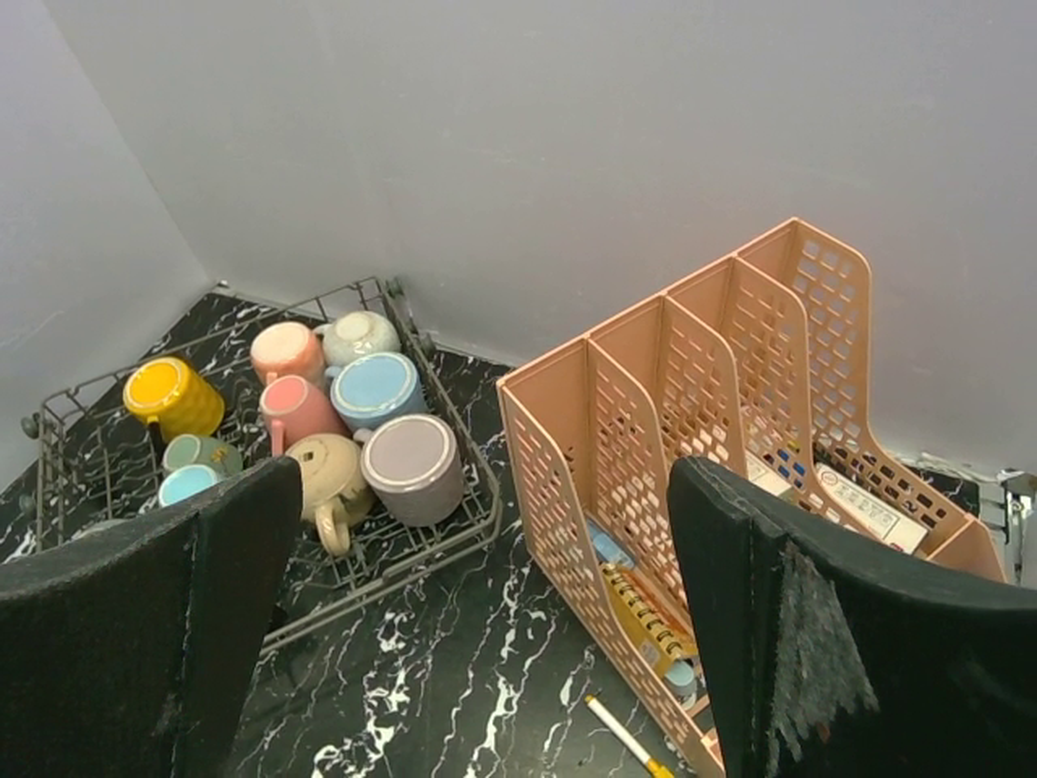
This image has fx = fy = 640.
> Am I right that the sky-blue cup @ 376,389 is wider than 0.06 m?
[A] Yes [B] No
A
